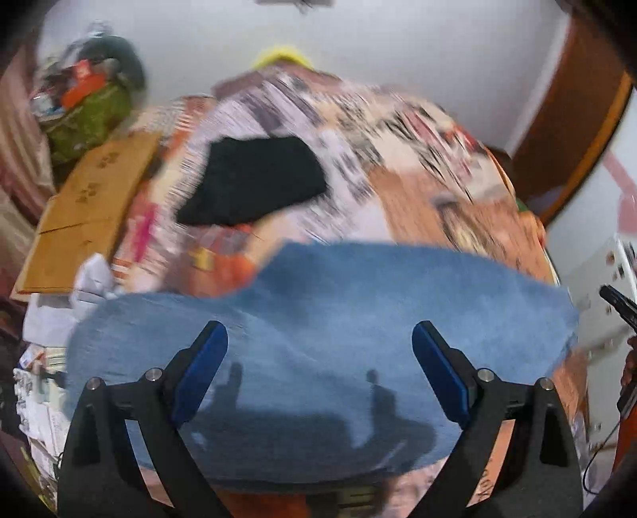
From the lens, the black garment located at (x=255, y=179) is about 39.8 centimetres away.
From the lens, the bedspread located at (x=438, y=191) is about 35.3 centimetres away.
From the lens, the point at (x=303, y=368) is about 17.5 centimetres away.
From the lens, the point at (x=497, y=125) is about 149.8 centimetres away.
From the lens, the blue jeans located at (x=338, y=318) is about 20.0 centimetres away.
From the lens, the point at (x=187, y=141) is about 48.8 centimetres away.
